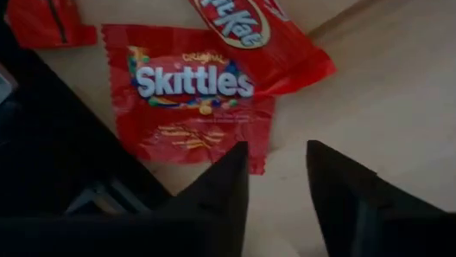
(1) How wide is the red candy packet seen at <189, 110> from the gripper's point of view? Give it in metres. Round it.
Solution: 0.08 m
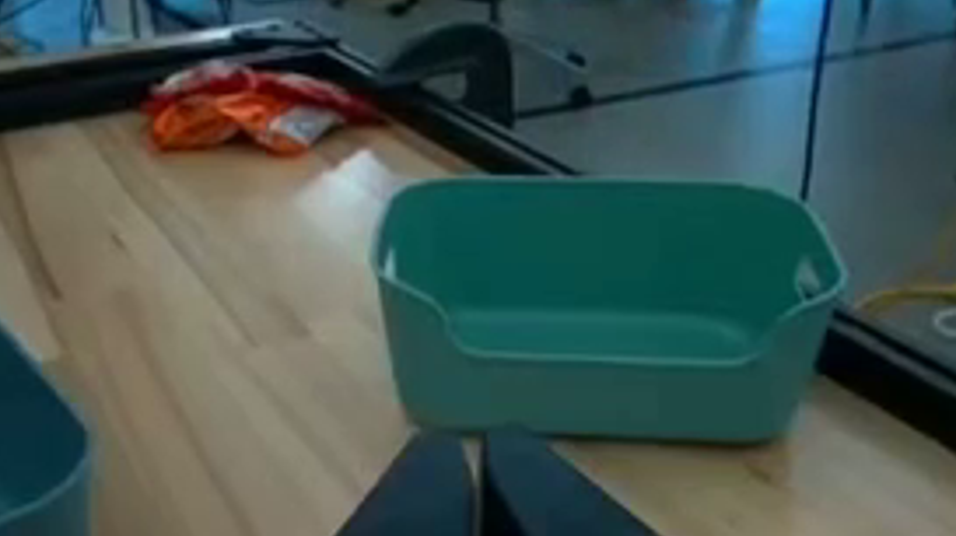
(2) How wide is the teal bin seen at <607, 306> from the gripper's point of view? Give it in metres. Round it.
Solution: 0.14 m
